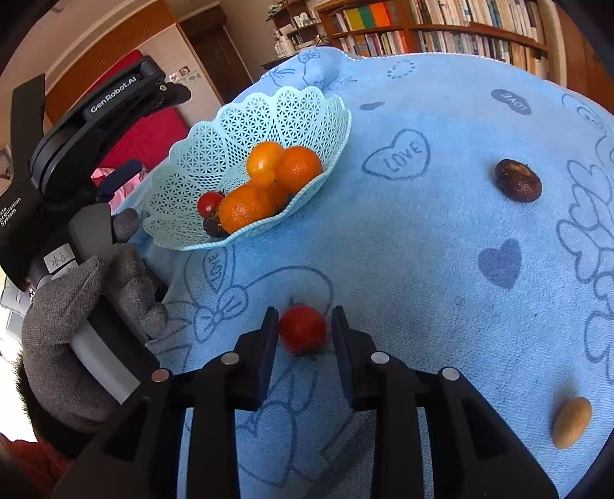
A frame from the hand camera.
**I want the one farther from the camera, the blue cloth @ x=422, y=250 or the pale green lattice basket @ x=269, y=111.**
The more distant is the pale green lattice basket.

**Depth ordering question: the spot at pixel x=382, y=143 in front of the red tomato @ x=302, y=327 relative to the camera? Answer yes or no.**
no

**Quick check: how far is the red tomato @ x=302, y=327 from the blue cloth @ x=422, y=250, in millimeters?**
It comes to 86 millimeters.

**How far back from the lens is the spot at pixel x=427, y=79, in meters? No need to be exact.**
Depth: 0.26 meters.

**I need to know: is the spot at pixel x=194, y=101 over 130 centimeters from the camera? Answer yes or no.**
yes

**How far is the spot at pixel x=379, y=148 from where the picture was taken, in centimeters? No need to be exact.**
I'd say 20 centimeters.

